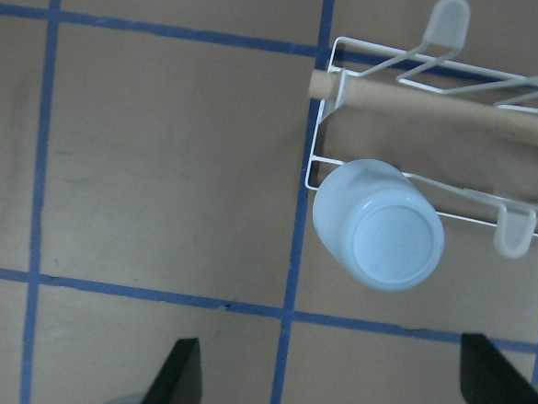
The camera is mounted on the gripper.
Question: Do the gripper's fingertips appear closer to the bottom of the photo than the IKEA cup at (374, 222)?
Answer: Yes.

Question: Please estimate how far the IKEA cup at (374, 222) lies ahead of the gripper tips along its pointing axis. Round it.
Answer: Something like 7 cm.

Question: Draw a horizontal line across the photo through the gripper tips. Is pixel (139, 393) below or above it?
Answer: In the photo, pixel (139, 393) is below the gripper tips.

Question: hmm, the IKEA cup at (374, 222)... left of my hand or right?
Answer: Right, I think.

